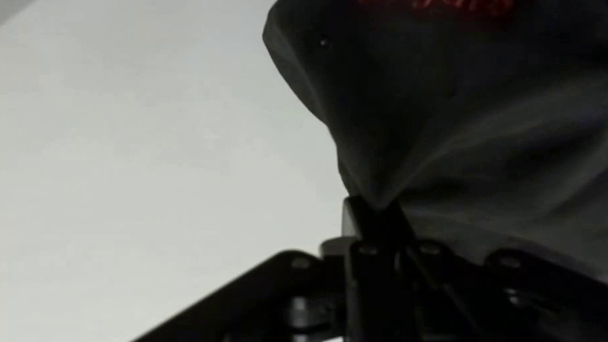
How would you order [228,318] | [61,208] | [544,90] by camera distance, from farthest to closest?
[61,208] > [544,90] > [228,318]

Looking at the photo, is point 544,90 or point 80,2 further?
point 80,2

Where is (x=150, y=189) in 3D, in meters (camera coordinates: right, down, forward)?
(-0.180, 0.022, 0.564)

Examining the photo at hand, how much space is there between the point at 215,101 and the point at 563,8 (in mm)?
494

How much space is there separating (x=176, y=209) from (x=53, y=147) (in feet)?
0.492

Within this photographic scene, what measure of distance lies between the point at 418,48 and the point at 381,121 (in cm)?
2.7

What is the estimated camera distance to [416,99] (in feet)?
0.536

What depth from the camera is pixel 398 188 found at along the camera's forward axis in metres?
0.157

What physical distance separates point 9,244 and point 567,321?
535mm

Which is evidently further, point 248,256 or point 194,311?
point 248,256

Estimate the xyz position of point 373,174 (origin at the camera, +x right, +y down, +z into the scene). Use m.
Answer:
(0.023, 0.001, 0.159)

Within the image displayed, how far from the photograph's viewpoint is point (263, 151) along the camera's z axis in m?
0.629

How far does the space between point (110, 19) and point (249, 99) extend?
0.188 m

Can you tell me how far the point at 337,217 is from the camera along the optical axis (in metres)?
0.664

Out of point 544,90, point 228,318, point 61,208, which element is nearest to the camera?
point 228,318

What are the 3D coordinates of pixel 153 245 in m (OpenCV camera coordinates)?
(-0.175, 0.086, 0.557)

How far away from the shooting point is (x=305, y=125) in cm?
65.4

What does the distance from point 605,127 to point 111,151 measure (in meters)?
0.499

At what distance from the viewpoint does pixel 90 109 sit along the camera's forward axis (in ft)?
1.796

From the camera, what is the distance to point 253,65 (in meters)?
0.638

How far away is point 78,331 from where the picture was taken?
1.692ft

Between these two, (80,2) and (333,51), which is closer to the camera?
(333,51)

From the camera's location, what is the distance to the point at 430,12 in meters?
0.164
